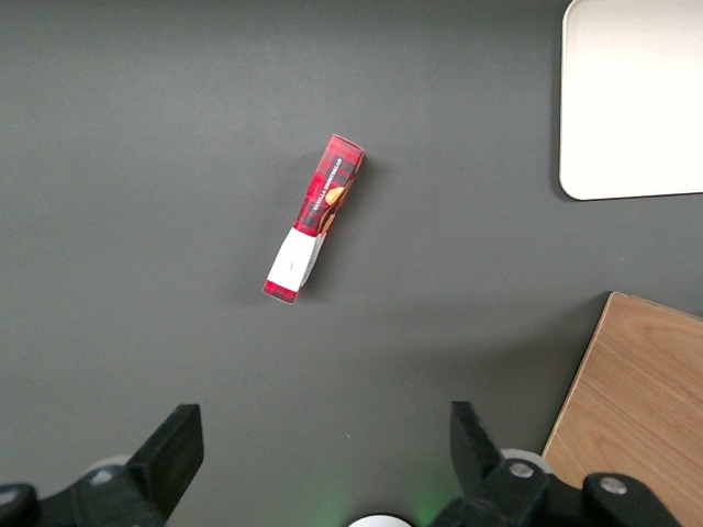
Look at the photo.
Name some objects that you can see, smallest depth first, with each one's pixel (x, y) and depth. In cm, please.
red and white box: [327, 189], 50.4 cm
white tray: [632, 102], 57.7 cm

